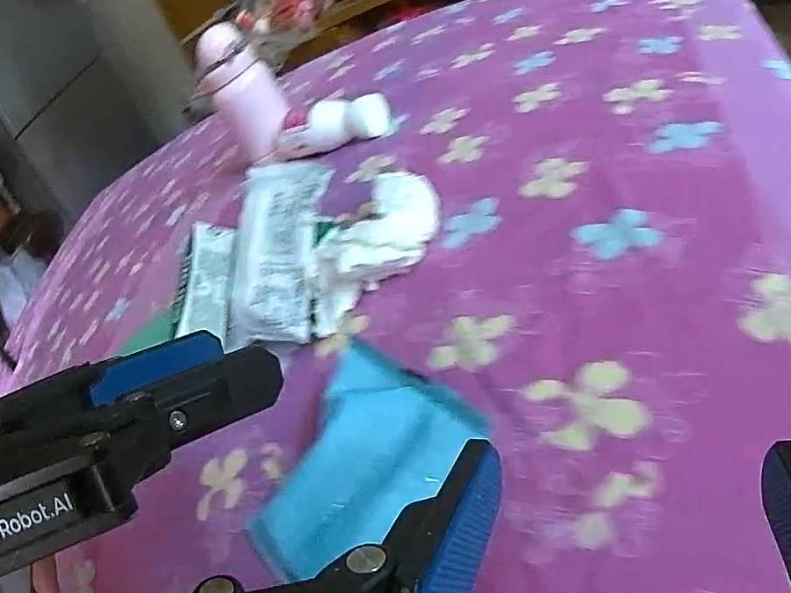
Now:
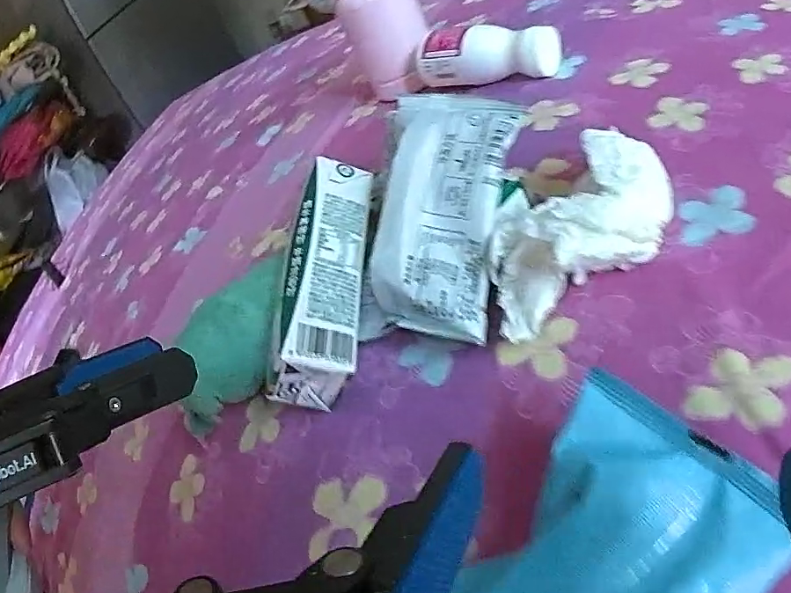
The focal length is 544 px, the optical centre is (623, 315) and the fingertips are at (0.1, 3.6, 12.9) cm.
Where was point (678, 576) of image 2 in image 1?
[395, 470]
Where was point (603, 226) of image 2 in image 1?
[375, 242]
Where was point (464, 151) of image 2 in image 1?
[287, 205]
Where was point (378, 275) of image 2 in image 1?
[237, 303]
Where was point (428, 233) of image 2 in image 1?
[266, 268]
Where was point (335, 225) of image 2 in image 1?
[207, 271]
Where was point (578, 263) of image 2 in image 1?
[359, 272]
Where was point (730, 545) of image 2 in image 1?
[431, 443]
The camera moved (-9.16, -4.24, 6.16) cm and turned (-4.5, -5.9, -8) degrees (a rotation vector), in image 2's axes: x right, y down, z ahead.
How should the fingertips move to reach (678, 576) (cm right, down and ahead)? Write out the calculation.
Same point in image 1: (395, 470)
Lens distortion: too large to triangulate
Estimated depth ~ 14.5 cm
Right of the camera ~ 1.6 cm
Down from the camera ~ 7.6 cm
From the fingertips = (right, down, depth) - fingertips = (1.6, 7.6, 14.5) - (0.1, 3.6, 12.9) = (1.5, 4.0, 1.6) cm
Would the fingertips close on that exact spot? no
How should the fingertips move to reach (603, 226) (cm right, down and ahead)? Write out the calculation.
Same point in image 1: (375, 242)
Lens distortion: too large to triangulate
Estimated depth ~ 22.1 cm
Right of the camera = (x - centre x) * depth / focal length = (603 - 623) * 22.1 / 544 = -0.8 cm
Down from the camera = (y - centre y) * depth / focal length = (226 - 315) * 22.1 / 544 = -3.6 cm
From the fingertips = (right, down, depth) - fingertips = (-0.8, -3.6, 22.1) - (0.1, 3.6, 12.9) = (-0.9, -7.2, 9.2) cm
Would the fingertips close on that exact spot? no
